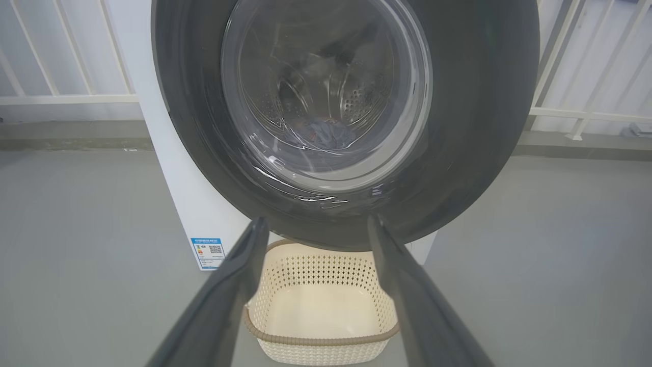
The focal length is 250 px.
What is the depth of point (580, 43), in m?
1.037
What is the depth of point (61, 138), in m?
1.037
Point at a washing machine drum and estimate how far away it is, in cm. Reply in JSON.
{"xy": [349, 102], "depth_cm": 45.2}
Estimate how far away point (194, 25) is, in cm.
32.8
